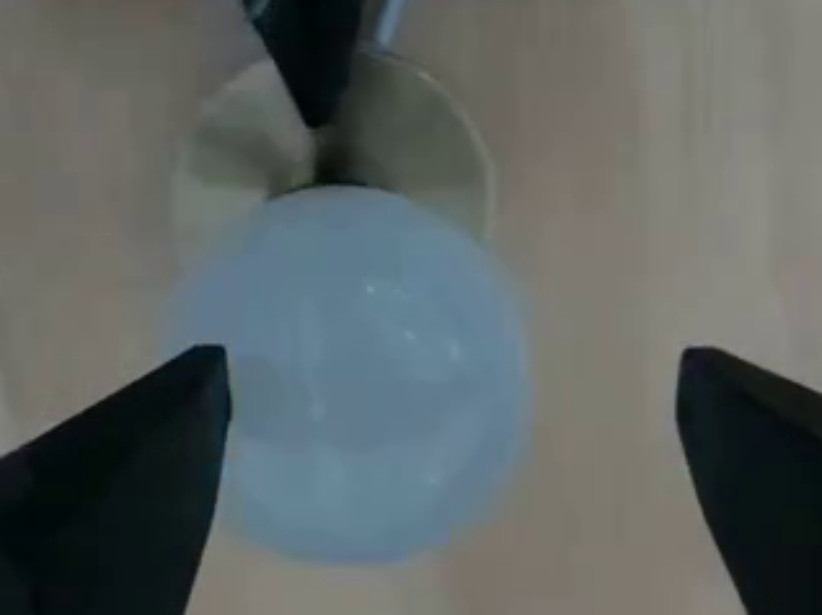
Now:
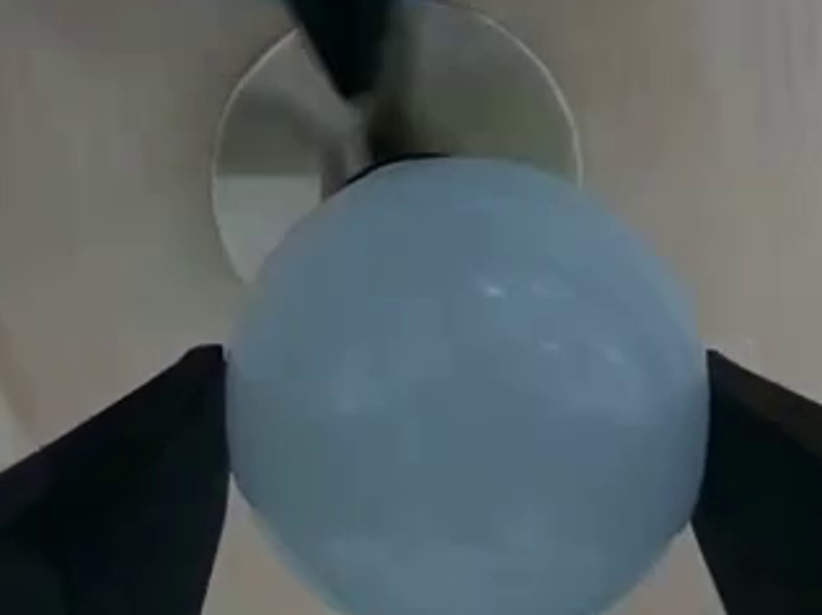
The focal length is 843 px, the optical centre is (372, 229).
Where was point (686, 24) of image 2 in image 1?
[593, 86]
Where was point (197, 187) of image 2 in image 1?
[172, 189]
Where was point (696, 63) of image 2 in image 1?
[600, 119]
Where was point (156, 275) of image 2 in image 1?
[130, 262]
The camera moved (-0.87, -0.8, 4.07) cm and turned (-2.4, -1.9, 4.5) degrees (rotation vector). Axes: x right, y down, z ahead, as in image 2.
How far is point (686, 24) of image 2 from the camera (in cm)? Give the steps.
Same point in image 1: (593, 86)
Lens distortion: small
Corrected for the turn = (593, 86) rotated by (2.4, 1.9, -4.5) degrees = (612, 30)
Parallax in x = 612 − 686 = -74 px
Pixels from centre = 612 − 372 = 240 px
Depth = (focal length × move right − pixels from centre × move ahead) / parallax = (843 × (-0.87) − 240 × 4.07) / (-74) = (-733.41 − 976.8) / (-74) = -1710.21 / (-74) = 23.1 cm
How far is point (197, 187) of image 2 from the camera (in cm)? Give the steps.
Same point in image 1: (172, 189)
Lens distortion: small
Corrected for the turn = (172, 189) rotated by (2.4, 1.9, -4.5) degrees = (197, 169)
Parallax in y = 169 − 187 = -18 px
Pixels from centre = 169 − 229 = -60 px
Depth = (focal length × move down − pixels from centre × move ahead) / parallax = (843 × (-0.8) − (-60) × 4.07) / (-18) = (-674.4 − (-244.2)) / (-18) = -430.2 / (-18) = 23.9 cm
